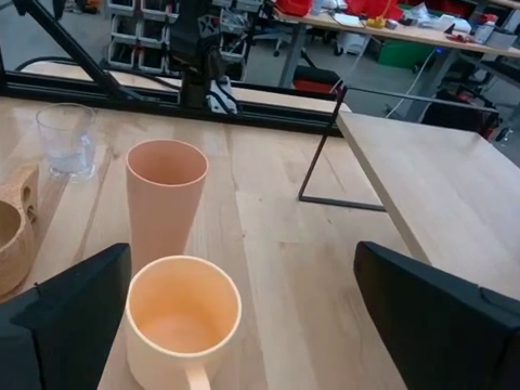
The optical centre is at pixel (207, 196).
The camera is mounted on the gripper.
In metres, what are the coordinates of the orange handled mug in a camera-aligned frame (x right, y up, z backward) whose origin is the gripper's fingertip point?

[-0.033, -0.072, -0.203]

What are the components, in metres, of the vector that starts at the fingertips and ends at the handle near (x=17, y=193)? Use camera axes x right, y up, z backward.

[-0.205, 0.022, -0.246]

